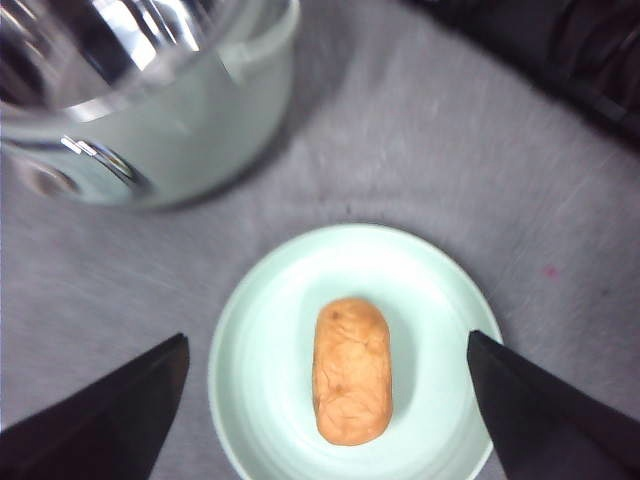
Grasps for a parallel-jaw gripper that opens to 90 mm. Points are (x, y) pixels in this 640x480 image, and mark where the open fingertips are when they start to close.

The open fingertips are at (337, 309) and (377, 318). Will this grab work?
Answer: No

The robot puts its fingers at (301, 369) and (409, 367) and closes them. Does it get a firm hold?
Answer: Yes

